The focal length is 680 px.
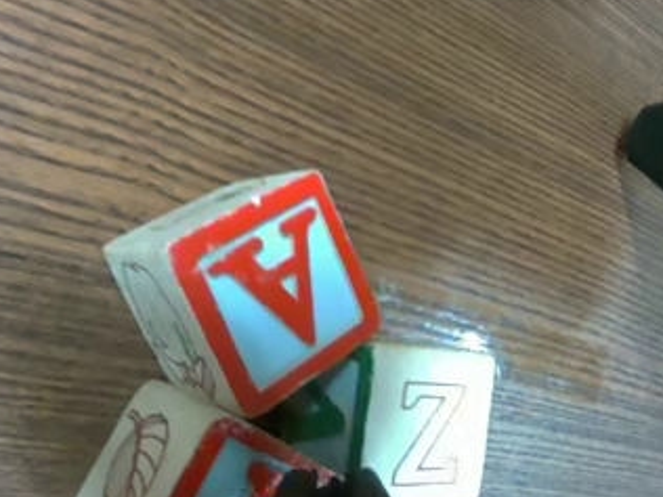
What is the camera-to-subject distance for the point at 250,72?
0.136 m

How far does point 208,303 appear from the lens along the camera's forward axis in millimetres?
98

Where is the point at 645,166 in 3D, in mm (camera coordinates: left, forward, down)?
(-89, 193, -23)

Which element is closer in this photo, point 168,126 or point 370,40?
point 168,126

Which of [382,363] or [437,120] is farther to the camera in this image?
[437,120]

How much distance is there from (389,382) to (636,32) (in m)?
0.154

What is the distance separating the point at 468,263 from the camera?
169 millimetres

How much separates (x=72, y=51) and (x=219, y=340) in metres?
0.057

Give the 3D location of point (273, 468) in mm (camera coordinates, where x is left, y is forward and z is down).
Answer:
(9, 103, 34)

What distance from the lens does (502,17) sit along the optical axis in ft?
0.579

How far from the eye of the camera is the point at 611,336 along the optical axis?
20.3 cm

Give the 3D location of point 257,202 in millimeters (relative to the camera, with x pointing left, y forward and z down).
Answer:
(11, 103, -7)

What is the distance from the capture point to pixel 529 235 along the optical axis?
18.2cm

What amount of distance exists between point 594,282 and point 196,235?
0.461ft

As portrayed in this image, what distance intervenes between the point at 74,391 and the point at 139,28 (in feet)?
0.213

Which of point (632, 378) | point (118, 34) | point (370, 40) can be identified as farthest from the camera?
point (632, 378)

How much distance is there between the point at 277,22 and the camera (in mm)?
139

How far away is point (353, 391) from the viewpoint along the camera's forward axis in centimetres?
11.8

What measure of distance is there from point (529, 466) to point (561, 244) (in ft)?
0.202

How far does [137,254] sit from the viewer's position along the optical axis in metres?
0.105

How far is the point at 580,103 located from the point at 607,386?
0.276ft

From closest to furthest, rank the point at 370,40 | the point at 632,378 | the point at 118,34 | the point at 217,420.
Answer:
the point at 217,420
the point at 118,34
the point at 370,40
the point at 632,378

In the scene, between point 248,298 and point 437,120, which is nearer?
point 248,298
